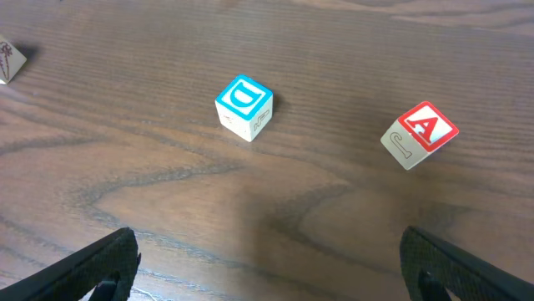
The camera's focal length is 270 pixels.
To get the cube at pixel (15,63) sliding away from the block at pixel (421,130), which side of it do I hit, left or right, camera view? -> right
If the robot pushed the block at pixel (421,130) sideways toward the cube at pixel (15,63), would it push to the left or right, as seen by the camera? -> left
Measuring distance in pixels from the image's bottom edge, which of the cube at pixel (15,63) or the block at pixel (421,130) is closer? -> the block
